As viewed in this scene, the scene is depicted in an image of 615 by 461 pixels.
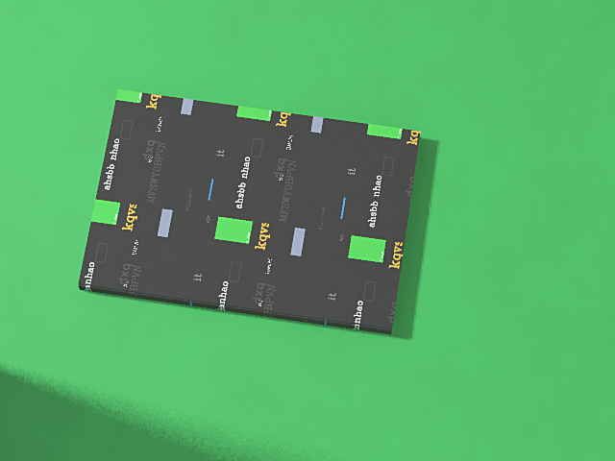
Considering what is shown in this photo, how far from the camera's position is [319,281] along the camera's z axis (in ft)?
3.823

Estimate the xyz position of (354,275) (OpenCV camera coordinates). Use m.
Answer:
(0.029, 0.028, 1.167)

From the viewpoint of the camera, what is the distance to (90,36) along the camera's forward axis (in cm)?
123.5

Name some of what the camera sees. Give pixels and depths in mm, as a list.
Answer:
- book (252, 211): 1182 mm

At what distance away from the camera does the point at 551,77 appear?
122.3cm

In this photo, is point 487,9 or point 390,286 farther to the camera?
point 487,9

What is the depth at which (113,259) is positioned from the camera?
117.1cm

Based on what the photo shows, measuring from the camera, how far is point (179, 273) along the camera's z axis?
116.8cm

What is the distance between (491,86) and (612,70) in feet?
0.264

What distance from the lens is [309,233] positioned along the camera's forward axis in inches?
46.31

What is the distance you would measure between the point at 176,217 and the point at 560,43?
0.279 metres

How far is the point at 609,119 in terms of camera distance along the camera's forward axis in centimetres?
121.3

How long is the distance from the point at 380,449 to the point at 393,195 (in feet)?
0.534

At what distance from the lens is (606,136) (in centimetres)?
120.8

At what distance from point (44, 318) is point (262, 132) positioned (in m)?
0.182

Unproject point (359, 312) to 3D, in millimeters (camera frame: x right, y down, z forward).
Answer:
(32, 51, 1158)
